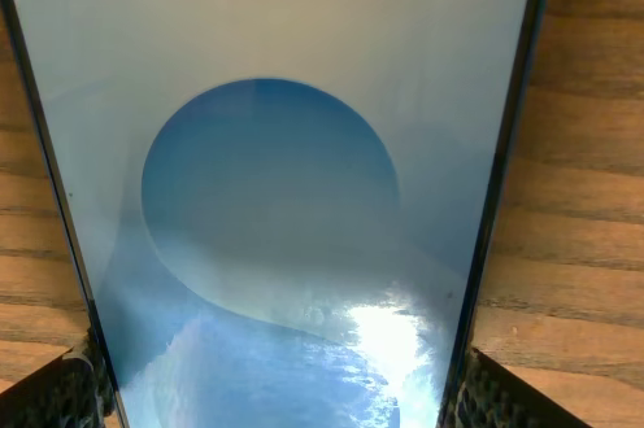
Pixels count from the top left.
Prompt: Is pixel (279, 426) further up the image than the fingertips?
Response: No.

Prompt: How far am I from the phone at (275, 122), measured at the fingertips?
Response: About 56mm.

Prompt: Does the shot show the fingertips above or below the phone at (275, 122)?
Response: Below.

